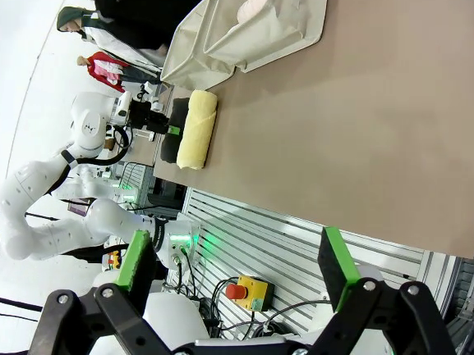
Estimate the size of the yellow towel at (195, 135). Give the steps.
Real span ≈ 21.0 cm
Opposite edges: (189, 167), (206, 91)
Span in pixels = √((206 − 189)² + (167 − 91)²) = 78 px
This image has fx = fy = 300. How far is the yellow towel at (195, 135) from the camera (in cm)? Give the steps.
Depth = focal length × real span / span in pixels = 300 × 21.0 / 78 = 80.8 cm
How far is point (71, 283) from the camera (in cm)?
389.8
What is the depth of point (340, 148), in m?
0.423
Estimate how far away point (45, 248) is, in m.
0.750
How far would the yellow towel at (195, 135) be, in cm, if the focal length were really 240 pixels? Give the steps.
Depth = focal length × real span / span in pixels = 240 × 21.0 / 78 = 64.6 cm
